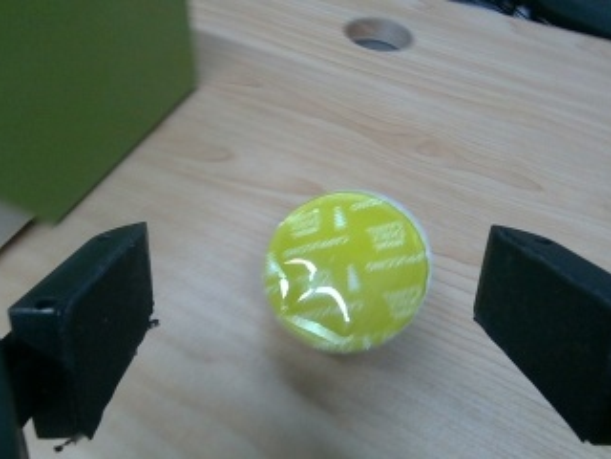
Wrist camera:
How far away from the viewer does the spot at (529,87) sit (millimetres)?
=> 278 millimetres.
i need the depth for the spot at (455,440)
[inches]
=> 5.5 inches.
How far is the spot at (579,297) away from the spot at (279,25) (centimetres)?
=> 28.5 centimetres.
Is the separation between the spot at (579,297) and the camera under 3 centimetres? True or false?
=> False.
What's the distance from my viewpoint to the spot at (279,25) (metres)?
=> 0.300 metres.
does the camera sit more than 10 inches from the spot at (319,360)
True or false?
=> False.
